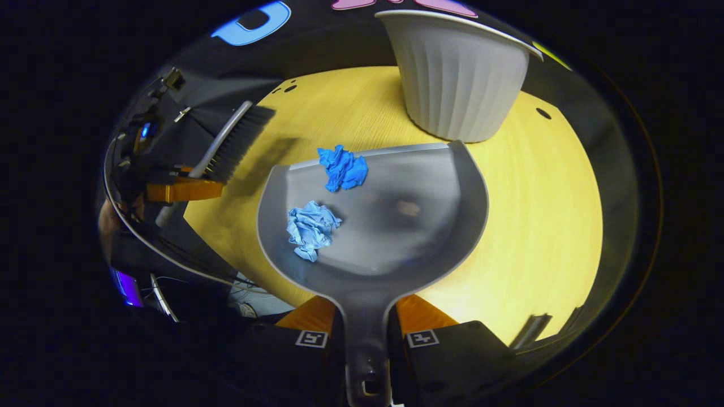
Distance of the point at (267, 164) from the lens?
A. 17 centimeters B. 26 centimeters
=> B
I need the actual distance from the point at (267, 164) to the point at (427, 312), not the on-screen one.
A. 20 centimeters B. 31 centimeters
=> B
Tell me the distance between the point at (467, 113) and the point at (427, 263).
A. 32 centimeters B. 17 centimeters
=> B
The point at (427, 263) — depth?
A. 13 centimeters B. 6 centimeters C. 26 centimeters D. 3 centimeters
=> A
If I'm looking through this camera, how far away is the point at (245, 244)?
A. 22 centimeters B. 47 centimeters
=> A
Which is closest to the camera between the point at (427, 312) and the point at (268, 203)?
A. the point at (268, 203) B. the point at (427, 312)
=> B
What's the distance from my viewpoint to the point at (373, 194)?
A. 10 centimeters B. 6 centimeters C. 16 centimeters
=> C
